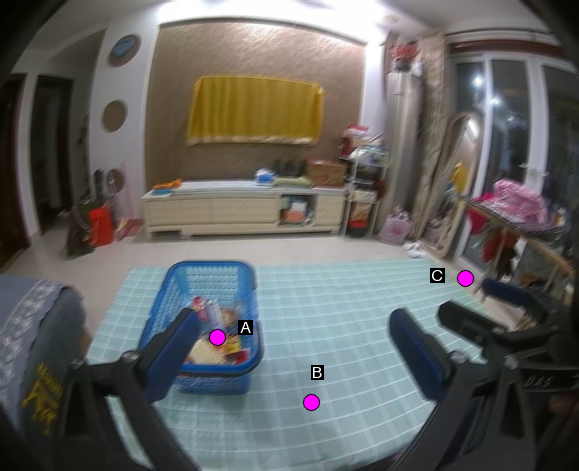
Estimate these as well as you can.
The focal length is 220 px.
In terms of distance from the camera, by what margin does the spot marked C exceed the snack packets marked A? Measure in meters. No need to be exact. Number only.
1.1

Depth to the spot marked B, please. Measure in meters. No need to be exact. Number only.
0.3

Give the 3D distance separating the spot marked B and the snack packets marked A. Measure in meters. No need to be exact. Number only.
0.2

